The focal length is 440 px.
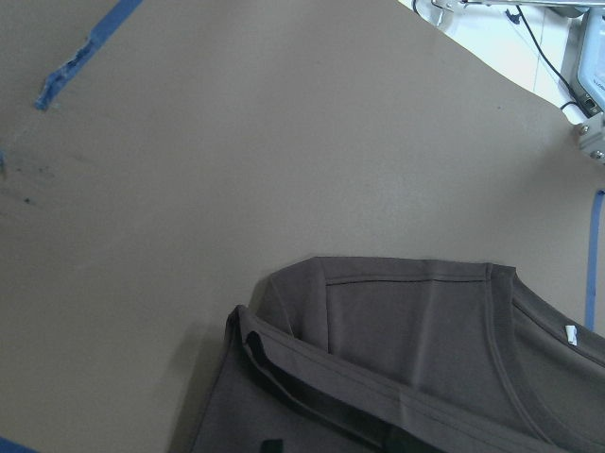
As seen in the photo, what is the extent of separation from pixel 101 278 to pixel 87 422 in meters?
0.065

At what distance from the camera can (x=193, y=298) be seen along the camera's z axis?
230 millimetres

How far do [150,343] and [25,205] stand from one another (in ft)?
0.300

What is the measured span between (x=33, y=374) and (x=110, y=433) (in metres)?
0.043

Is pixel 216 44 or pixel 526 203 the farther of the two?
pixel 526 203

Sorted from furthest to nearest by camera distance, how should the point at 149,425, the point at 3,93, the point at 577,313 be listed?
the point at 577,313
the point at 3,93
the point at 149,425

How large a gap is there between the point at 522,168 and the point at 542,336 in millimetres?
141

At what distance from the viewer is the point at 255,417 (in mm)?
220

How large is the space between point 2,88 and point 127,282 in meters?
0.122

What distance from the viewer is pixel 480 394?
27.8 cm

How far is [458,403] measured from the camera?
269 mm

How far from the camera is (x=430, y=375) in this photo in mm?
268

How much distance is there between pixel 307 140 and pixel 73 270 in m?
0.161

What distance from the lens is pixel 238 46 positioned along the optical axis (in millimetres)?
297

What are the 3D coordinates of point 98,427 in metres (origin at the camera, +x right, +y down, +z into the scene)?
(-0.091, 0.089, 0.195)

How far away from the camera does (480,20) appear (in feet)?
1.991

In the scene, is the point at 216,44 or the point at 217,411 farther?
the point at 216,44

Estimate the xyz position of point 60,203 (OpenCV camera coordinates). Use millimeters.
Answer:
(-121, -13, 220)

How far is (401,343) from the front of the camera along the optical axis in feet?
0.878

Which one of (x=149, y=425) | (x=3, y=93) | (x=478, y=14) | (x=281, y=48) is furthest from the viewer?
(x=478, y=14)

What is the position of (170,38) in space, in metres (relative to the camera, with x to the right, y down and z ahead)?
(-0.084, -0.121, 0.278)

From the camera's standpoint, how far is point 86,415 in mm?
195

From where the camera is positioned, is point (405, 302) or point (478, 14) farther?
point (478, 14)
